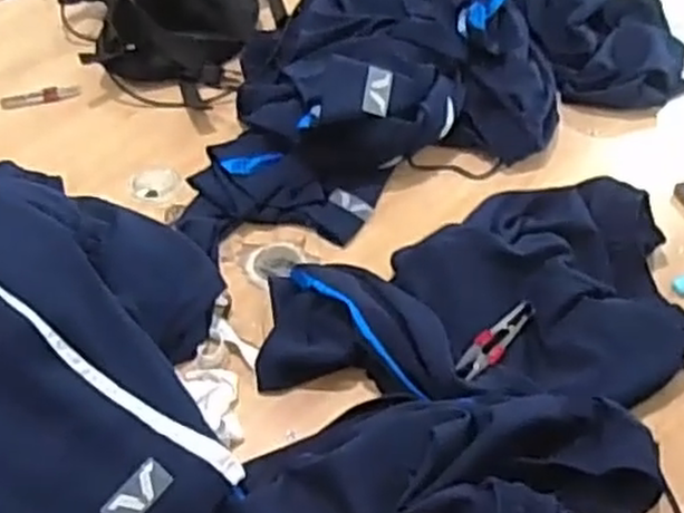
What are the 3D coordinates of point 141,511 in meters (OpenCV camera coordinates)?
(-0.147, 0.186, 0.587)

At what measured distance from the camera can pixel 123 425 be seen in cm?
59.6

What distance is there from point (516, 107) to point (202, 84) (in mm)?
410

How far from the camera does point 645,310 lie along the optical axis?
2.543 ft

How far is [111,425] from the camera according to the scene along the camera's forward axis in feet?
1.94

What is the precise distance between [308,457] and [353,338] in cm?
13.1

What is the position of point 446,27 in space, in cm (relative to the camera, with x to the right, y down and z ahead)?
(12.1, -26.6, 95.5)

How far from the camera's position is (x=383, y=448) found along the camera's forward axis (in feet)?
2.18

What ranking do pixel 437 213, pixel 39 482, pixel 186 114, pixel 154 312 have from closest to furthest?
1. pixel 39 482
2. pixel 154 312
3. pixel 437 213
4. pixel 186 114

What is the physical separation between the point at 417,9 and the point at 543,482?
1.860 ft

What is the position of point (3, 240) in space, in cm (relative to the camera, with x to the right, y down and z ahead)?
(-24.8, -1.2, 58.8)

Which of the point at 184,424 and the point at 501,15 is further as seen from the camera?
the point at 501,15

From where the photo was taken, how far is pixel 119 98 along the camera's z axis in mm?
1072

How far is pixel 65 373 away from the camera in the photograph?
58.4cm

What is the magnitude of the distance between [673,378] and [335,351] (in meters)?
0.32

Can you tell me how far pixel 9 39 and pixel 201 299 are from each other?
2.012ft

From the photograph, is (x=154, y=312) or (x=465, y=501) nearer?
(x=465, y=501)

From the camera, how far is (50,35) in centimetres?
116.2

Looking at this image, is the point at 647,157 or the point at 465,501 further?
the point at 647,157

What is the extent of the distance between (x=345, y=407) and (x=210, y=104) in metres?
0.48

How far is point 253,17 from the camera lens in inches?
46.17

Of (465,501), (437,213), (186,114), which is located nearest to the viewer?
(465,501)

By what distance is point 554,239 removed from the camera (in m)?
0.82
